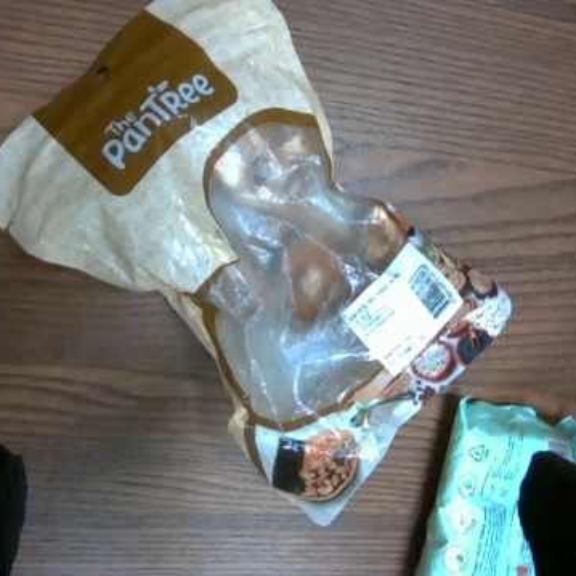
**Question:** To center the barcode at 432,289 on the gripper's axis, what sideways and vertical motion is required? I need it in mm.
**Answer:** It's 75 mm right and 31 mm down.

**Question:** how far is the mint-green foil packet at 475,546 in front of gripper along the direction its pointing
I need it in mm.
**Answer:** Around 107 mm forward.

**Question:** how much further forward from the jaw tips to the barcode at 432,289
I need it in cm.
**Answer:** 14.1 cm.

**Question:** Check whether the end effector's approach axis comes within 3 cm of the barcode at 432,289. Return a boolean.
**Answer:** false

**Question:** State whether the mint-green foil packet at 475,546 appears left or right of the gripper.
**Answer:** Looks like right.

